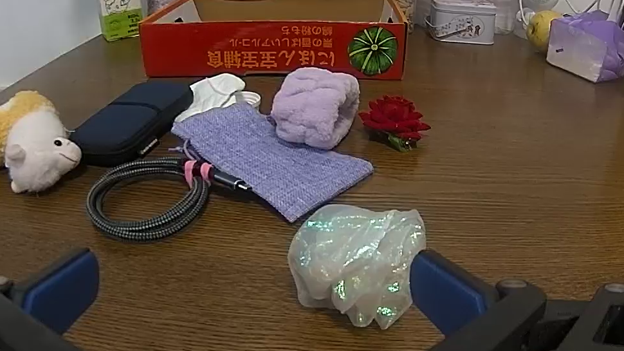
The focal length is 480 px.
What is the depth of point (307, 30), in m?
0.548
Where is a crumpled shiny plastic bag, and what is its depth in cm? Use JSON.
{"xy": [354, 274], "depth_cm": 21.1}
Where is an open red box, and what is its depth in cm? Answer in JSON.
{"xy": [273, 43], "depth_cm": 56.2}
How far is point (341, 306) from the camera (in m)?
0.216
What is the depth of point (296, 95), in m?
0.387
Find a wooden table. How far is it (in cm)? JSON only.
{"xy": [545, 191], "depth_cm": 32.7}
